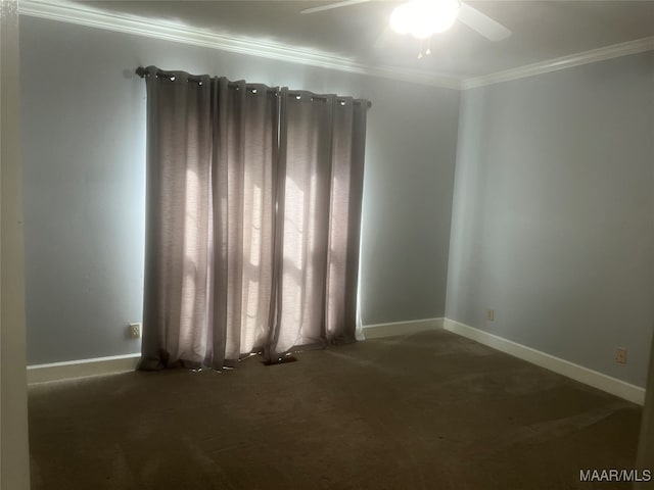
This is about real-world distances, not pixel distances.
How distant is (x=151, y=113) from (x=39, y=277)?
4.19 ft

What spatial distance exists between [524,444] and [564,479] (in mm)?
306

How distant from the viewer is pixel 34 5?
287cm

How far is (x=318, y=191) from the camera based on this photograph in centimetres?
379

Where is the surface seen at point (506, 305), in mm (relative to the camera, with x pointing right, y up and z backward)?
(1512, -512, -4051)

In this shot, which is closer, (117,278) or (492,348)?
(117,278)

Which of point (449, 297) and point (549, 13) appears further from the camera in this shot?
point (449, 297)

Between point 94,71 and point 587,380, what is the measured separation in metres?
3.97

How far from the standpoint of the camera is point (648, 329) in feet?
10.2

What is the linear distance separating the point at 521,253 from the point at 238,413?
255 centimetres

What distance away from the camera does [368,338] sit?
427 cm

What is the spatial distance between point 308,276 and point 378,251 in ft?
2.52

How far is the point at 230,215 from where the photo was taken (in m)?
3.45

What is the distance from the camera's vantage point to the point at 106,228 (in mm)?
3223

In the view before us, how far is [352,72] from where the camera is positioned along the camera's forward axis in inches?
156

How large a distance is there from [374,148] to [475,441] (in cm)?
247

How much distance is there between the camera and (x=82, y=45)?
3.04 meters

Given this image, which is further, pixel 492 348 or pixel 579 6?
pixel 492 348

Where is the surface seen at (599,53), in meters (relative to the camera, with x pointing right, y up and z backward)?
(1.87, 1.31, -3.29)

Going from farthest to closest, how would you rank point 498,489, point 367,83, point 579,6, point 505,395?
point 367,83
point 505,395
point 579,6
point 498,489

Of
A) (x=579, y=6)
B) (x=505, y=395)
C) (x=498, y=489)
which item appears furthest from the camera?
(x=505, y=395)

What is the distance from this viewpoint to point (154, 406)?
2.85 metres

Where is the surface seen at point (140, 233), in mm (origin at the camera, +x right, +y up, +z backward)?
(-1291, 81, -3326)
